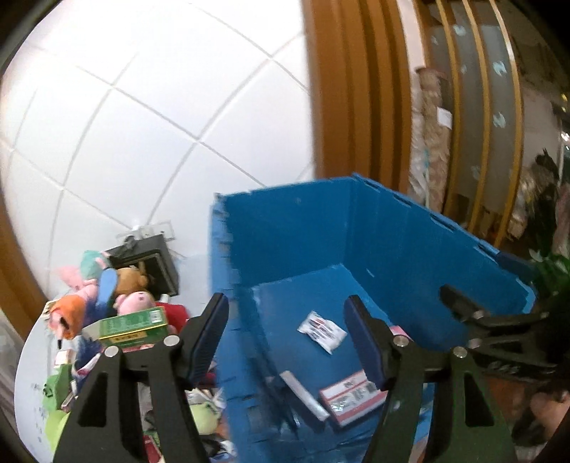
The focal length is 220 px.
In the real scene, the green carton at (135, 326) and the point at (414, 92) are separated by 53.5 inches, point to point.
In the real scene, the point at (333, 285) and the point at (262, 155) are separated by 21.1 inches, point to point.
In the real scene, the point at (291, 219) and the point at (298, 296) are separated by 8.7 inches, point to point.
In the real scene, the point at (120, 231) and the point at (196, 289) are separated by 16.0 inches, point to point.
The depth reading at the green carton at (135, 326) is 13.2 inches.
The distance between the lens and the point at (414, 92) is 29.4 inches.
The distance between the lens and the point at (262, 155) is 31.0 inches.
